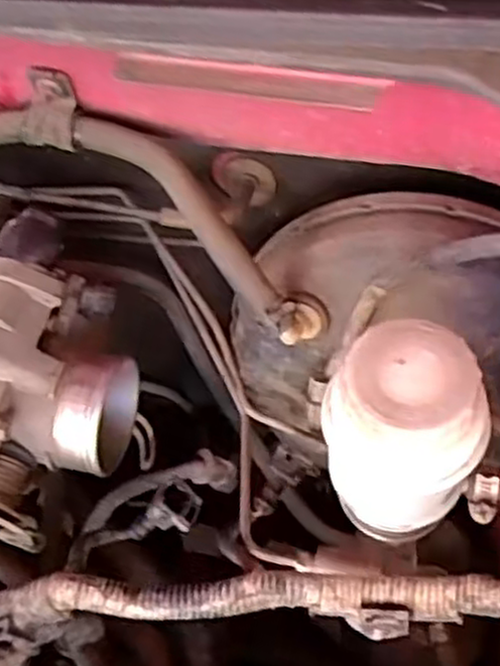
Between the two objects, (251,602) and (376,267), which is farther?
(376,267)

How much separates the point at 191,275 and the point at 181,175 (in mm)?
84

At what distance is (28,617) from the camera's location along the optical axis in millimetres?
339

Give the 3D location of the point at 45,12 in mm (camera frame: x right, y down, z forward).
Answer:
(-82, -128, 302)

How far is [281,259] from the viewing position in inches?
16.16

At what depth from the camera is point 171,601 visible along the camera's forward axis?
33.2 centimetres

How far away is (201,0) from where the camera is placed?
297mm

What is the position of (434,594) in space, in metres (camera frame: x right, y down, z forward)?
(0.074, 0.104, 0.317)

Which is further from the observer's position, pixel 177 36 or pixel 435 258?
pixel 435 258

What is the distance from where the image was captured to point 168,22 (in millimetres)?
300

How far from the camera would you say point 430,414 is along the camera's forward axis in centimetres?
26.8

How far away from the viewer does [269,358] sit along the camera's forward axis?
44.1 centimetres

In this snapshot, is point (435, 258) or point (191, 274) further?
point (191, 274)

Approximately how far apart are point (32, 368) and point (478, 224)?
9.02 inches

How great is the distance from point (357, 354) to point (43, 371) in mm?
162

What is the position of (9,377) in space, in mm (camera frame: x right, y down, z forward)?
(-112, 20, 364)

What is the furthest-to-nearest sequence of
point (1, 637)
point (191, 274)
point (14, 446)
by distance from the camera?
point (191, 274) > point (14, 446) > point (1, 637)

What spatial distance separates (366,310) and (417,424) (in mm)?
129

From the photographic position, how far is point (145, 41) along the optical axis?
30.8 cm

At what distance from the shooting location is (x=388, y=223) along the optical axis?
38.9cm

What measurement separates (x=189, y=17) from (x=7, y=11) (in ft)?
0.246

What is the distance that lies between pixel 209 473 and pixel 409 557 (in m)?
0.151

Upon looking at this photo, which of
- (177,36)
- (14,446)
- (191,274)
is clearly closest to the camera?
(177,36)
